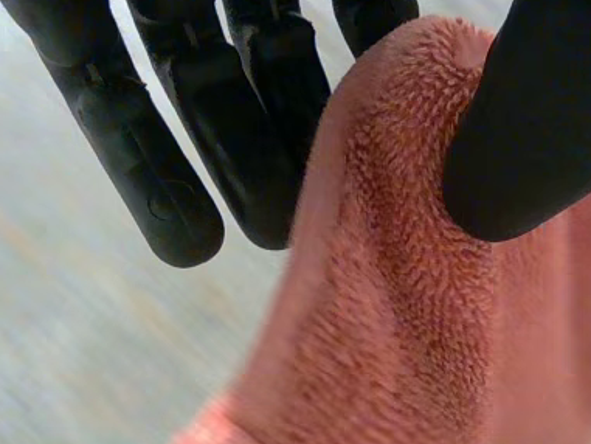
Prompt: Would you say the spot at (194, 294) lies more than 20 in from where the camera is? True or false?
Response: true

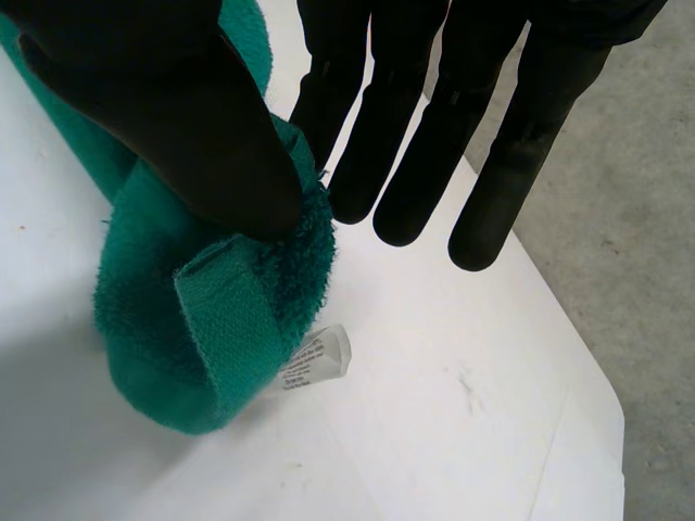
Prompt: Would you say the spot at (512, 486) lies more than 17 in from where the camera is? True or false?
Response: false

